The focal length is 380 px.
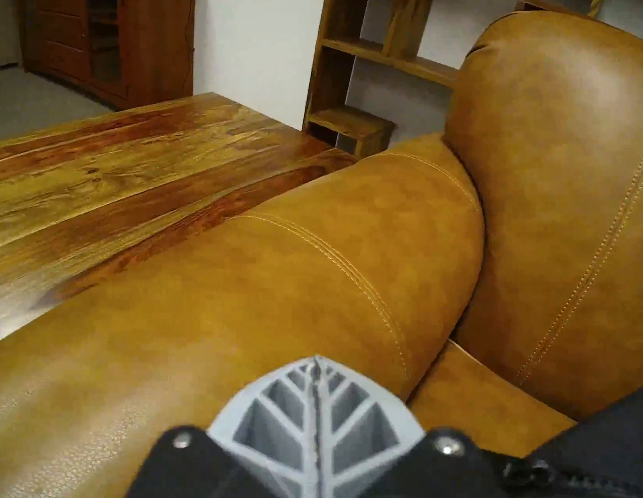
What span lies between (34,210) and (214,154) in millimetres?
409

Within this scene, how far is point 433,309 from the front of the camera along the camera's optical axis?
0.387 m

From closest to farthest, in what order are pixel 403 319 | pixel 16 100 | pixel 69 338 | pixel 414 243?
pixel 69 338 < pixel 403 319 < pixel 414 243 < pixel 16 100

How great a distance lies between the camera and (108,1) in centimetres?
179.0

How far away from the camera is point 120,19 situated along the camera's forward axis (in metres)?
1.786

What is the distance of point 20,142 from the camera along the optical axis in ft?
2.555

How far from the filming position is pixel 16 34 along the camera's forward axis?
2520 mm

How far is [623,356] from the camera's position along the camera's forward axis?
416 mm

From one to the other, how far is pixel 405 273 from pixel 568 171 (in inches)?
10.60

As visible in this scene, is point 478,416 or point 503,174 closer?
point 478,416

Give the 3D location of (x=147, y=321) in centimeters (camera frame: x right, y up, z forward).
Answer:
(-11.2, -4.6, 23.7)

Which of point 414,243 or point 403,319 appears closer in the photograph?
point 403,319

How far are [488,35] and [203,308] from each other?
1.881 ft

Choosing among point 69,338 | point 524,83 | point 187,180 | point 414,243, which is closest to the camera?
point 69,338

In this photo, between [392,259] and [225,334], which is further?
[392,259]

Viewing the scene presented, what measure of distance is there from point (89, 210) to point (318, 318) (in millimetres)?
558

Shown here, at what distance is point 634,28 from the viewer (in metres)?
1.063

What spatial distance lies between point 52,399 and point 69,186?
25.30 inches

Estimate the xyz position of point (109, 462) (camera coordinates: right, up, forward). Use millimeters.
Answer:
(-105, -105, 169)

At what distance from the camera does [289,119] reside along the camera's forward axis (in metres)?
2.014

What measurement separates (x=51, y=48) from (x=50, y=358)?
2902 mm

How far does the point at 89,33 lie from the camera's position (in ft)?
6.319

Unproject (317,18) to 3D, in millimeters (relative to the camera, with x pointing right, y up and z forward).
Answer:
(-16, 1058, 1682)
